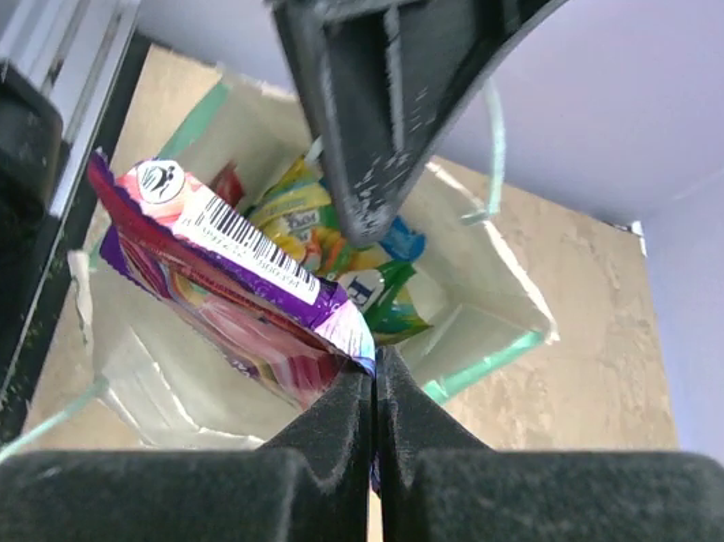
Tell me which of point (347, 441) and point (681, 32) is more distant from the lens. point (681, 32)
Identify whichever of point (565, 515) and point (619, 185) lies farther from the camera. point (619, 185)
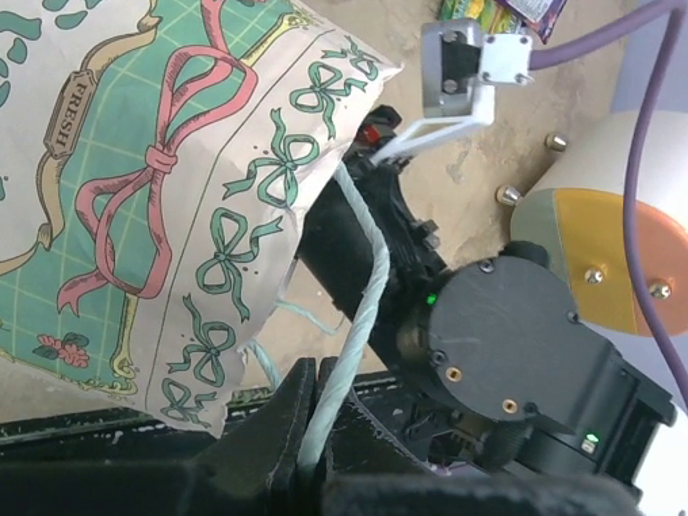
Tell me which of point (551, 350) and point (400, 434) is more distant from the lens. point (400, 434)
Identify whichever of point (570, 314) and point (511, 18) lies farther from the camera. point (511, 18)
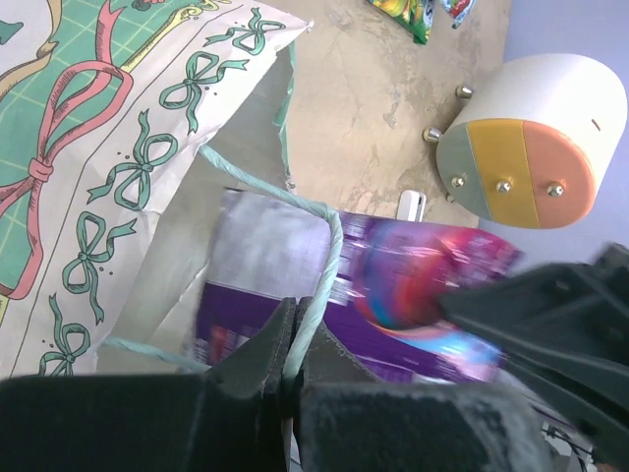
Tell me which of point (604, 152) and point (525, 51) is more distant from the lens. point (525, 51)
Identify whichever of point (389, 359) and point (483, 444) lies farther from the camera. point (389, 359)
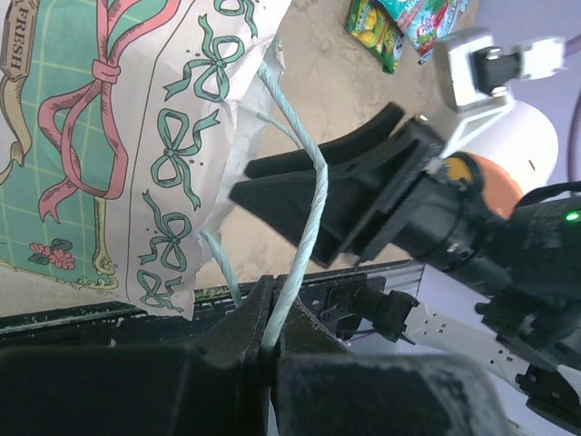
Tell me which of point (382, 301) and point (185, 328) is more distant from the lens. point (382, 301)
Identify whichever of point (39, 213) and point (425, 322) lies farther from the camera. point (425, 322)
